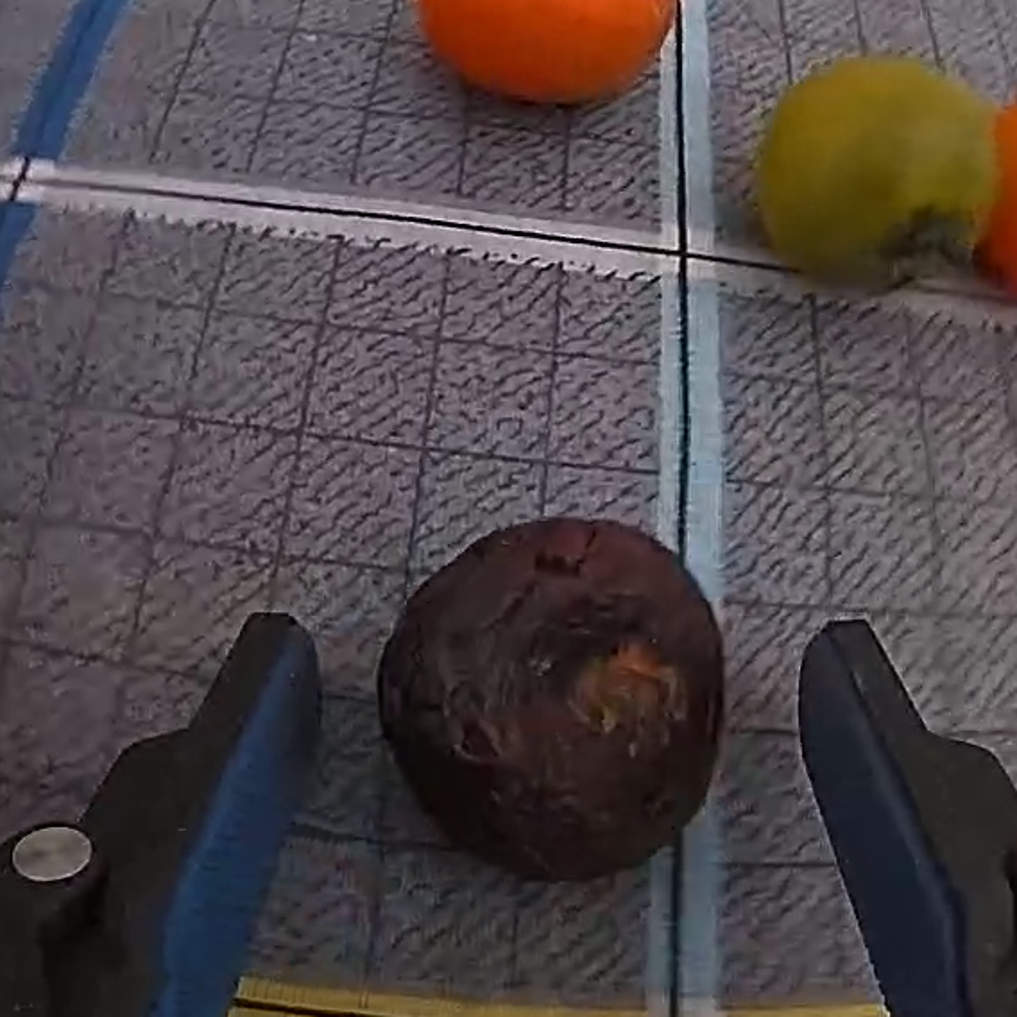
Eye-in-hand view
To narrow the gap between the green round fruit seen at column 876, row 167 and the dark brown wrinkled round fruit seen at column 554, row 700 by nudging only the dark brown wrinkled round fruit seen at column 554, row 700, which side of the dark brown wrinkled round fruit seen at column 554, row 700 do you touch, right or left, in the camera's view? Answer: left
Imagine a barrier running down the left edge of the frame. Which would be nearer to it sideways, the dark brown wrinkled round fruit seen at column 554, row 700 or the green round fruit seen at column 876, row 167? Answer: the dark brown wrinkled round fruit
